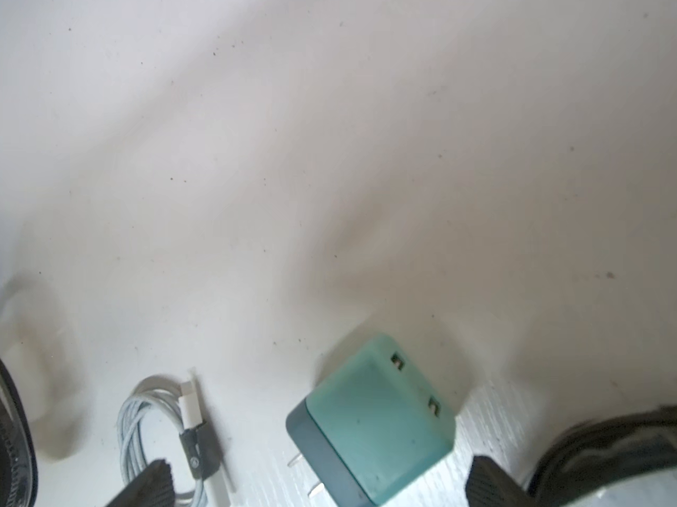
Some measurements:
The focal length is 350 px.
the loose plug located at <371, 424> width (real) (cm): 5.1
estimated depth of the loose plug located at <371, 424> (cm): 11.9
